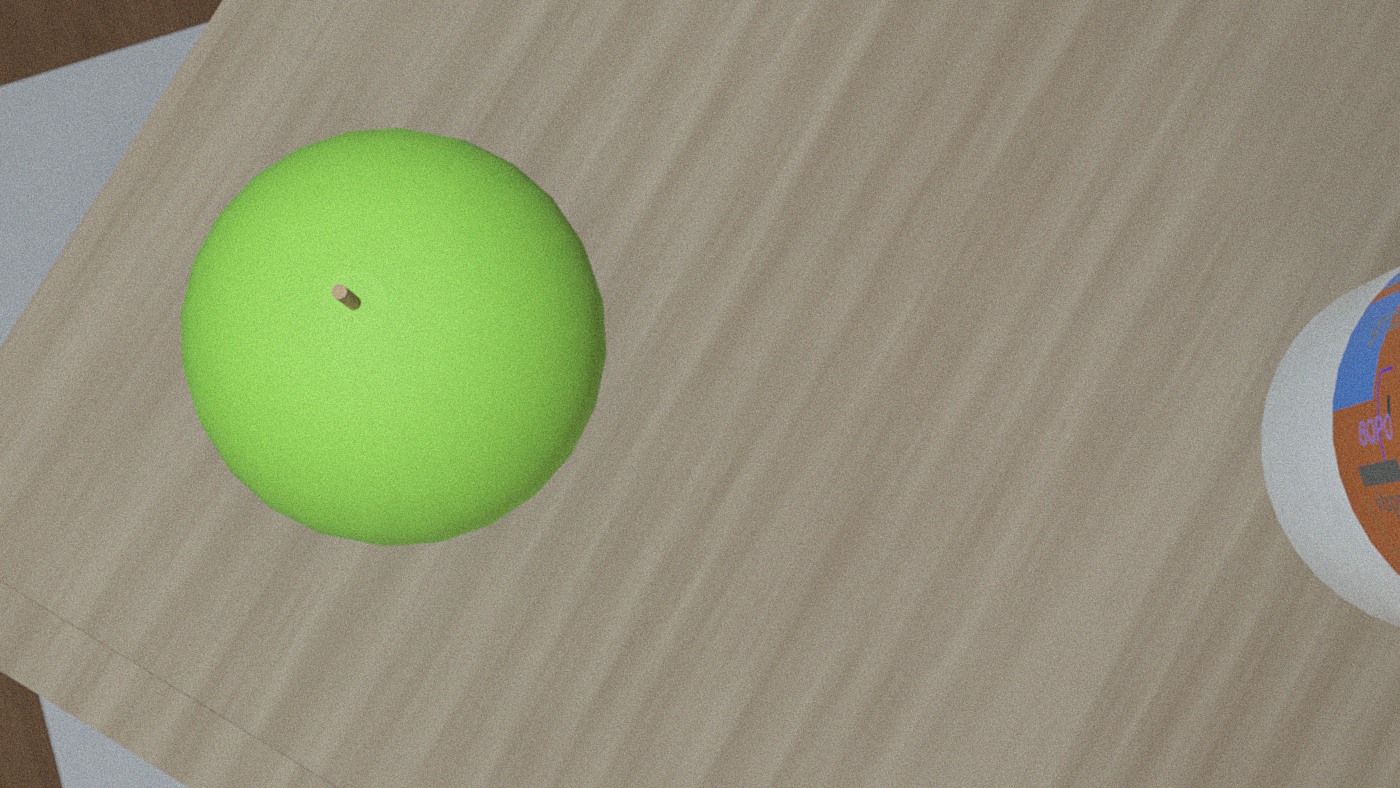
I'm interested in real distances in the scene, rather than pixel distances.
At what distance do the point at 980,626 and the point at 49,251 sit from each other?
639mm

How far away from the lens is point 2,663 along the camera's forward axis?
1.089ft

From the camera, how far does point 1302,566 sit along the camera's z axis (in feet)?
1.08

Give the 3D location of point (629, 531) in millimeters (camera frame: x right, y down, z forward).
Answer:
(-15, 29, 333)

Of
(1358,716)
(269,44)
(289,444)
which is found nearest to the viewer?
(289,444)

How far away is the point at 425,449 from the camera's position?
0.27 metres

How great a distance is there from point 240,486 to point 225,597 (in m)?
0.02

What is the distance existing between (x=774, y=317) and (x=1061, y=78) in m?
0.08

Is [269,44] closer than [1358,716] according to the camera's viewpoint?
No

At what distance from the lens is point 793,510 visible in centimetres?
33.3

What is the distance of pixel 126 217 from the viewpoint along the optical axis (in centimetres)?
34.4

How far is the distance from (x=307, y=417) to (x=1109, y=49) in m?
0.19

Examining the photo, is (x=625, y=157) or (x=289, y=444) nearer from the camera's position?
(x=289, y=444)

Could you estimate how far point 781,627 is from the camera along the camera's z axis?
1.083 feet

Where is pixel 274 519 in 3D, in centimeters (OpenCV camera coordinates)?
(-8.9, 2.6, 33.5)

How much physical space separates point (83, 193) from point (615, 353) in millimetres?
579

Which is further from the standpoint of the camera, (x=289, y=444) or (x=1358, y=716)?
(x=1358, y=716)

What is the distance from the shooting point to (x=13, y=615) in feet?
1.09

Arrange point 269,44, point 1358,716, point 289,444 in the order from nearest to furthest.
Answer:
point 289,444
point 1358,716
point 269,44

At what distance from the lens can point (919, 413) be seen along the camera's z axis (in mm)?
335

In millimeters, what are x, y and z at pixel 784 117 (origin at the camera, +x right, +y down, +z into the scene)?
(18, -59, 344)

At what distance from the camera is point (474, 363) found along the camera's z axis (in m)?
0.27

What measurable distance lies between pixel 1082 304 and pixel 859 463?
5.8 cm
